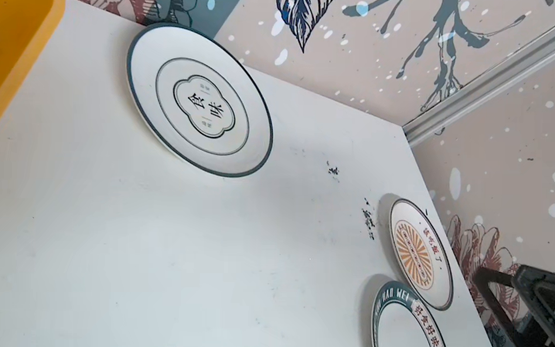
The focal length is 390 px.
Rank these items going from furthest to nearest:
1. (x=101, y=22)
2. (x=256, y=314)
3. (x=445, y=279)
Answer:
1. (x=445, y=279)
2. (x=101, y=22)
3. (x=256, y=314)

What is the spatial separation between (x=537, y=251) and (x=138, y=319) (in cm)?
72.7

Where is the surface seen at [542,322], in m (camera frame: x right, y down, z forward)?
(0.174, 0.091, 0.245)

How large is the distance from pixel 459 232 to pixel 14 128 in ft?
2.614

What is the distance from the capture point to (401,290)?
54.7cm

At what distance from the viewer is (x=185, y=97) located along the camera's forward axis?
439 millimetres

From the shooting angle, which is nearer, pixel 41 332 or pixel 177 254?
pixel 41 332

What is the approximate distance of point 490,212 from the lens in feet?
2.558

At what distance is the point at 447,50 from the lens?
2.261ft

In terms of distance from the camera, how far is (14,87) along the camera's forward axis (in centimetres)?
24.0

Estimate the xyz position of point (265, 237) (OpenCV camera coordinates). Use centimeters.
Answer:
(-1.0, 6.4, 43.1)

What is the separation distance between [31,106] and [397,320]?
46.8 centimetres

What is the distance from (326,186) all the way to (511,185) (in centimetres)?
44.9

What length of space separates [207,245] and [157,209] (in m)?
0.055

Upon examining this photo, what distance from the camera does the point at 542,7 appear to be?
0.647m

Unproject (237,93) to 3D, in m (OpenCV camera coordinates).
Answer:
(-0.047, -0.094, 0.499)

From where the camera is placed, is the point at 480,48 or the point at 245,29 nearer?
the point at 245,29

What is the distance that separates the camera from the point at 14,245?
0.272 meters

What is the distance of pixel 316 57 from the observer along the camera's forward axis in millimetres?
614

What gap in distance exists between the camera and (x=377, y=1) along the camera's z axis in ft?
1.790

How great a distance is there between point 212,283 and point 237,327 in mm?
42

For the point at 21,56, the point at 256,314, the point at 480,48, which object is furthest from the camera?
the point at 480,48
